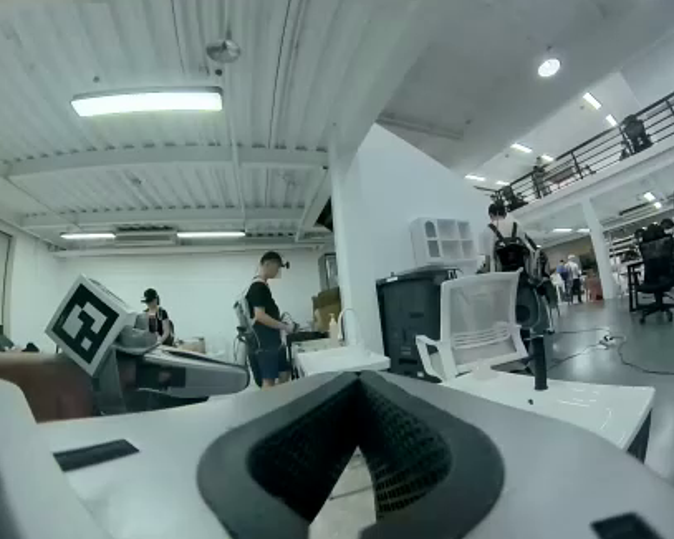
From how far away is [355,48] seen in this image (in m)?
1.470

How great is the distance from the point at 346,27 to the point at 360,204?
150.7 cm

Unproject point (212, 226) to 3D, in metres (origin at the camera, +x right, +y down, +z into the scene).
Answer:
(-2.338, -0.780, 4.439)

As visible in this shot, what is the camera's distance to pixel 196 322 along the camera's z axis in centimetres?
448.1

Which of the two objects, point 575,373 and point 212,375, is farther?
point 575,373

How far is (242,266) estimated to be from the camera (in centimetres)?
489.2

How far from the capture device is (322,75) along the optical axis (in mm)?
1721

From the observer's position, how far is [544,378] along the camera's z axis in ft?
2.082

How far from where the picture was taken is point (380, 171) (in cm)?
344.5

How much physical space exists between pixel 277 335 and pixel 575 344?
335.0 centimetres

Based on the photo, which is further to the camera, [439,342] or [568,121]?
[568,121]

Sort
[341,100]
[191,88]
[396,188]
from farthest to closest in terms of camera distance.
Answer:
[396,188] > [341,100] > [191,88]

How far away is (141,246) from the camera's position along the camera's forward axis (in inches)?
169.83

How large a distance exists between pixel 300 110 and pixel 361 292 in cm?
180.7

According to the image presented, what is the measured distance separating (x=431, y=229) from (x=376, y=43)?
253.3 centimetres

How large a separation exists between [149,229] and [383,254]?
14.718 ft

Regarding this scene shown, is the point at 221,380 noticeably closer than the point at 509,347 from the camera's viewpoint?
Yes

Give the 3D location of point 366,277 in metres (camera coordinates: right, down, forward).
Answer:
(0.268, 0.076, 2.250)

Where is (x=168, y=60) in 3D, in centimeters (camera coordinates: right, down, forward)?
(-129.5, -150.7, 132.1)

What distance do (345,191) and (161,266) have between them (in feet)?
13.709

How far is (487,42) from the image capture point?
3.283 m

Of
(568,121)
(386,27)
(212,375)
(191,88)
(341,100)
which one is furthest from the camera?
(568,121)

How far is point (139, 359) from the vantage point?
194mm
